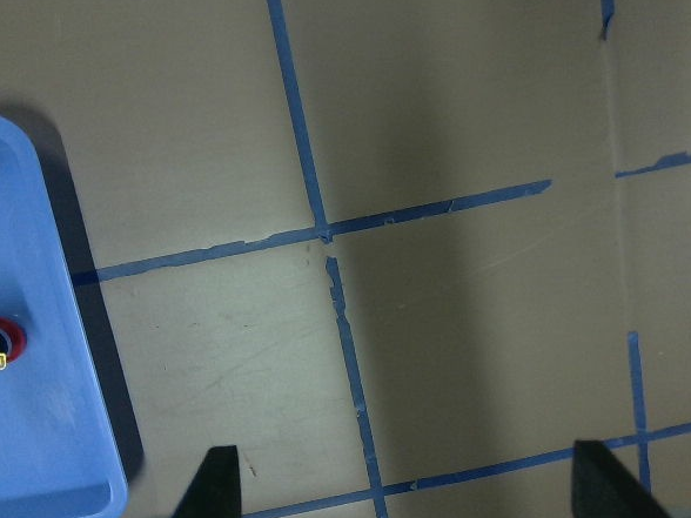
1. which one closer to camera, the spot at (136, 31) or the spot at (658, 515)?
the spot at (658, 515)
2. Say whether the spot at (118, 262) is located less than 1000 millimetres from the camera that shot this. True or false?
true
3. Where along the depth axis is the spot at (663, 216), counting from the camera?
~445 millimetres
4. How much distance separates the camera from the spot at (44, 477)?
~467 millimetres
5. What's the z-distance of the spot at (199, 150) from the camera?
~428 millimetres
